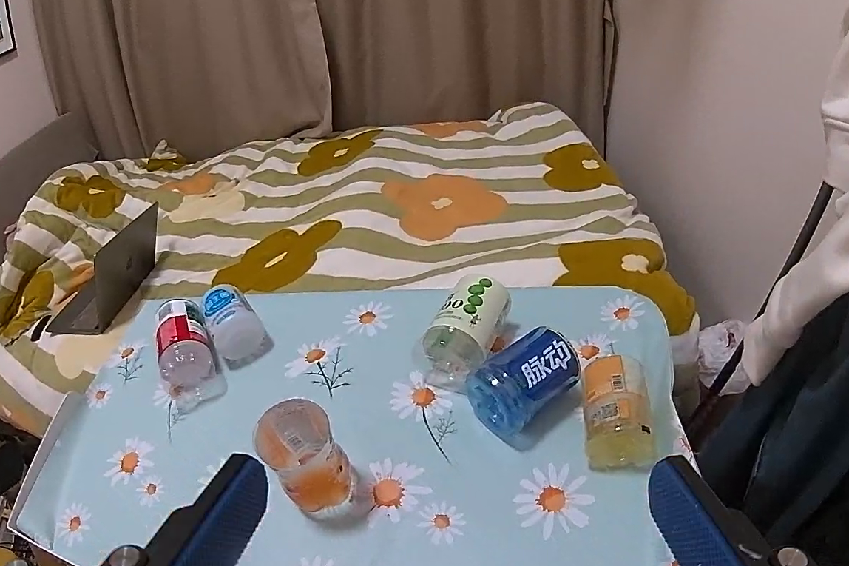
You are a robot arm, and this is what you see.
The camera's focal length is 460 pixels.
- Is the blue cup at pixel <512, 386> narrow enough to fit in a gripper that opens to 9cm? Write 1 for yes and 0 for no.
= 1
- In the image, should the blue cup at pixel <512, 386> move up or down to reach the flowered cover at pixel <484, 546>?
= down
